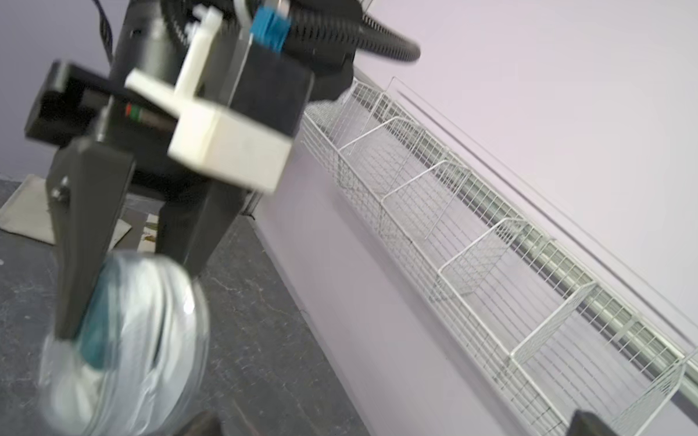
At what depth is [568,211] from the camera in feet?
1.507

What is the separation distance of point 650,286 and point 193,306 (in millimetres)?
448

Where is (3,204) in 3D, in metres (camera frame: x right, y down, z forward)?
(-0.459, -0.017, 0.579)

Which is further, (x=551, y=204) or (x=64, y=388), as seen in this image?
(x=551, y=204)

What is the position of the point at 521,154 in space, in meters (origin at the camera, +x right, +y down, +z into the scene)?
(0.237, -0.081, 0.510)

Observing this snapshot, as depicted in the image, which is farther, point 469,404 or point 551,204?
point 469,404

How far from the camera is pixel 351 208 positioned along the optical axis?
740 mm

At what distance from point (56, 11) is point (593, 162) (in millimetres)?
739

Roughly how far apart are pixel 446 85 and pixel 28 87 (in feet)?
2.014

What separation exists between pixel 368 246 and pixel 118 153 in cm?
54.6

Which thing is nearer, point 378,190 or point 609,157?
point 609,157

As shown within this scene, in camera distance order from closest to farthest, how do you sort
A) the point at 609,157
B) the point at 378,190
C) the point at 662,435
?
the point at 662,435 → the point at 609,157 → the point at 378,190

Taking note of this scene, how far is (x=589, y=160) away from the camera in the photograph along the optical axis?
1.481 ft

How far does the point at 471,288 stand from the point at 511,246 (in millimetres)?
80

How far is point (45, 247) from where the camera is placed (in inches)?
22.39

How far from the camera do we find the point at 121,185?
17.2 centimetres

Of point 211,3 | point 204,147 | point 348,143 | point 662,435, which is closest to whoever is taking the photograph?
point 204,147

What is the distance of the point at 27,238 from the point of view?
564 mm

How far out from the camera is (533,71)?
1.694ft

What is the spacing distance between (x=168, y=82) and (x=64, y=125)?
44 mm

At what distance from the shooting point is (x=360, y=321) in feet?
2.225

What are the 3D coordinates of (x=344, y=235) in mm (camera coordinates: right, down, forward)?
(-4, 29, 741)

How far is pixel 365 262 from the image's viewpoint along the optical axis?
695 millimetres
